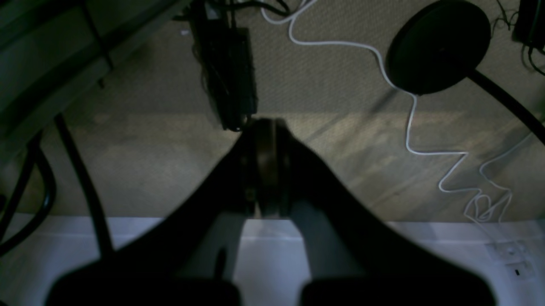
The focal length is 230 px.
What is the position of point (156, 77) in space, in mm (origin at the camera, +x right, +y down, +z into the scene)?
(-298, -195, 594)

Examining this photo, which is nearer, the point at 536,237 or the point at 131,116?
the point at 131,116

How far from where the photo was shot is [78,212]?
1.056m

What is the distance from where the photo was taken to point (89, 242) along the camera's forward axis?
3.381 ft

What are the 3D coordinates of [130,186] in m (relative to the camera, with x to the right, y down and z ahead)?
(-0.560, 0.131, 0.910)

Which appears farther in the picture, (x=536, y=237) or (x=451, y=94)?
(x=536, y=237)

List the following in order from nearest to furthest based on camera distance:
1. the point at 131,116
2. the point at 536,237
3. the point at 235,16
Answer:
the point at 235,16, the point at 131,116, the point at 536,237

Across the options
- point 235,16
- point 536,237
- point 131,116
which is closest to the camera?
point 235,16

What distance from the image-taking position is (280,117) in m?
0.667

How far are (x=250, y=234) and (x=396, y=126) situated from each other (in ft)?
2.358

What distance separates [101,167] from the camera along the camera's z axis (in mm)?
835

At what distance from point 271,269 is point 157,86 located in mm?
781

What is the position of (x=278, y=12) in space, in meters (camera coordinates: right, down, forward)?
(0.012, -0.296, 0.486)

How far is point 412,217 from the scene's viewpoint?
1012 millimetres

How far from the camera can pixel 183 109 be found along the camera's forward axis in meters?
0.661

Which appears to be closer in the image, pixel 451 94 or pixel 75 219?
pixel 451 94

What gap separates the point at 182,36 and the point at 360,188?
2.469ft

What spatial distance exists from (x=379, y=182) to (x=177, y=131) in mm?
720

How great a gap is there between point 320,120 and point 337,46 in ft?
0.678

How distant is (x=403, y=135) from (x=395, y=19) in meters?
0.342

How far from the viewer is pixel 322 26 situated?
0.506m

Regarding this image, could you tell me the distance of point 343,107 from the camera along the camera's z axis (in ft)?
2.109

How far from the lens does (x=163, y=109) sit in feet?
2.171
